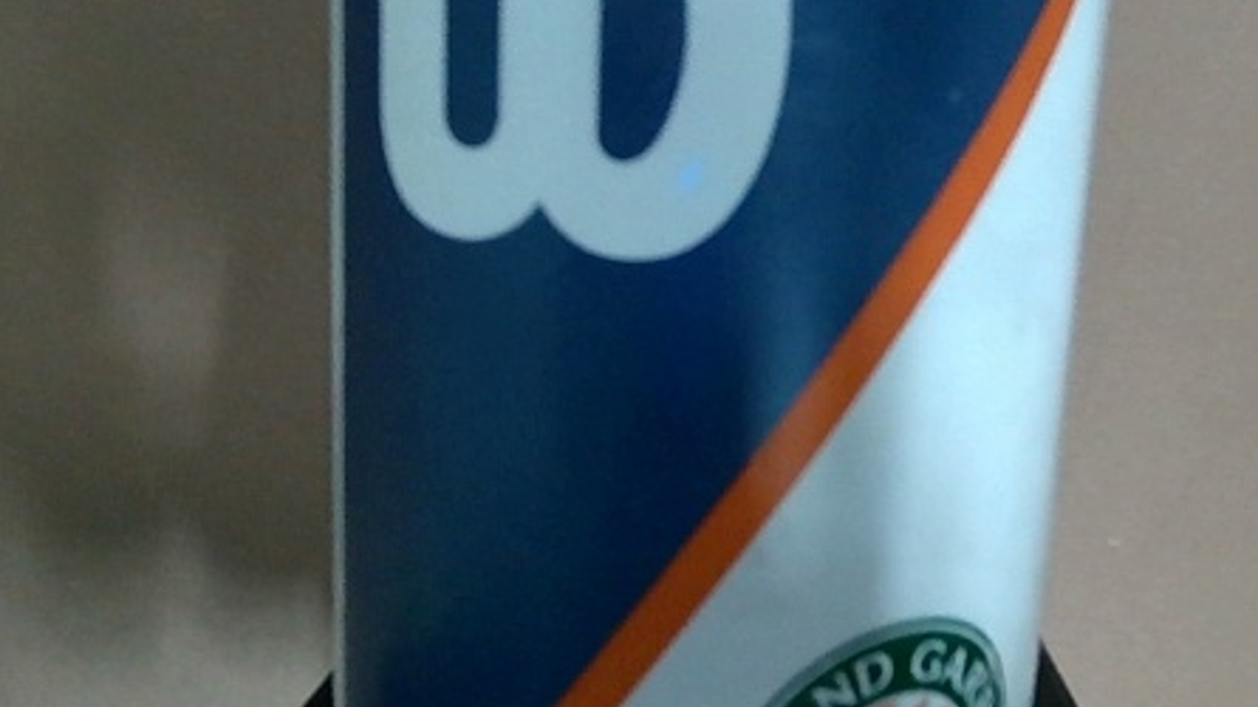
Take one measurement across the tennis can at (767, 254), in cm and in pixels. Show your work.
True size ≈ 6.5 cm
Endpoints: (334, 254), (1075, 254)
Apparent size = 1075 − 334 = 741 px
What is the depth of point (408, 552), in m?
0.092
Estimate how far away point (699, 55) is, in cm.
8.0
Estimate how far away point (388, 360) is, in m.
0.091
